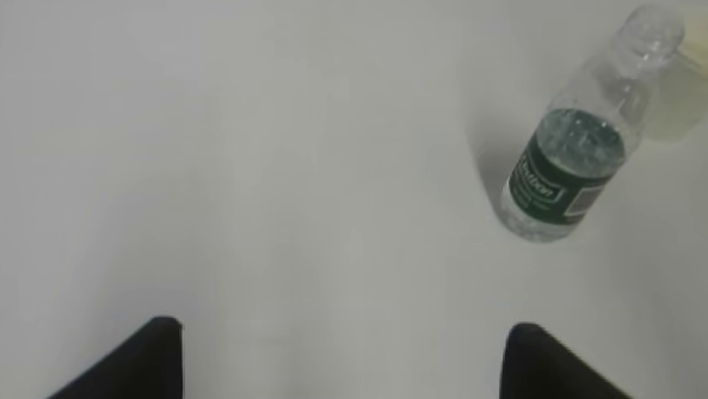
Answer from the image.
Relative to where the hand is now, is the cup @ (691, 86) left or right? right
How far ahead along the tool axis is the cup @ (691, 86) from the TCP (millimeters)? 352 millimeters
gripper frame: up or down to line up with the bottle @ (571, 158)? down
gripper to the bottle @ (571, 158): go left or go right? right
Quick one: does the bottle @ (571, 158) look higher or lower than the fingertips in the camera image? higher
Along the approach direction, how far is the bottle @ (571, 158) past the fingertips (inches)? 9.5 inches
